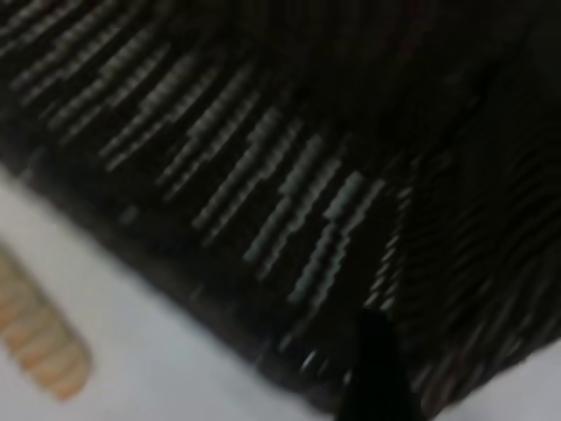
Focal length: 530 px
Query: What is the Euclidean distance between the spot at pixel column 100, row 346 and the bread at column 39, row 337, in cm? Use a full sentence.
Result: The 3D distance between the spot at pixel column 100, row 346 and the bread at column 39, row 337 comes to 6.6 cm.
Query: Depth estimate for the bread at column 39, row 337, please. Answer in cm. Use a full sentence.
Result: The camera sees the bread at column 39, row 337 at a depth of 45.9 cm.
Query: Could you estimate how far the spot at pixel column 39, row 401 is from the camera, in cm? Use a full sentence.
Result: The spot at pixel column 39, row 401 has a depth from the camera of 54.4 cm.
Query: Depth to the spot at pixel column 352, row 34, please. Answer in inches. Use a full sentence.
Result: The estimated depth of the spot at pixel column 352, row 34 from the camera is 8.0 in.
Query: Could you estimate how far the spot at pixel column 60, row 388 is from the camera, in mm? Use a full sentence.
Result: The range from the camera to the spot at pixel column 60, row 388 is 477 mm.
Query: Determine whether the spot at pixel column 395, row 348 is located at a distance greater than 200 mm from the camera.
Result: no
